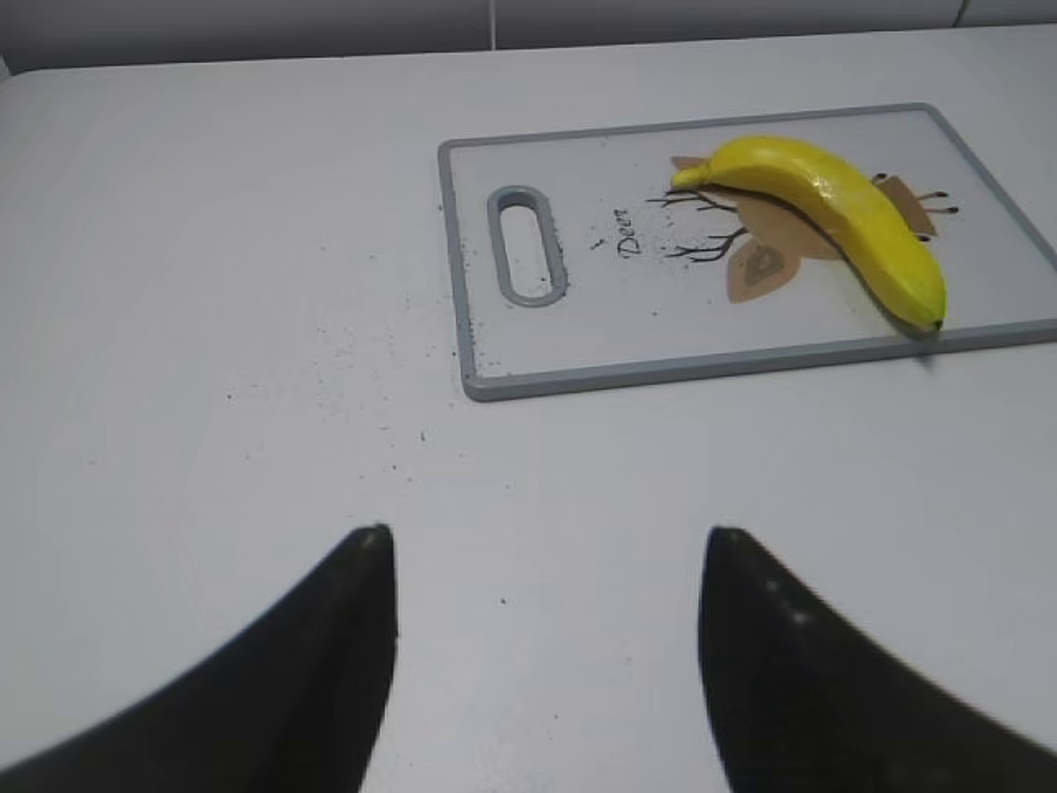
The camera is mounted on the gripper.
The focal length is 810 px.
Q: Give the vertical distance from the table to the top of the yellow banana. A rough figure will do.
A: approx. 4 cm
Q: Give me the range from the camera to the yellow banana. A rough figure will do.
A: approx. 48 cm
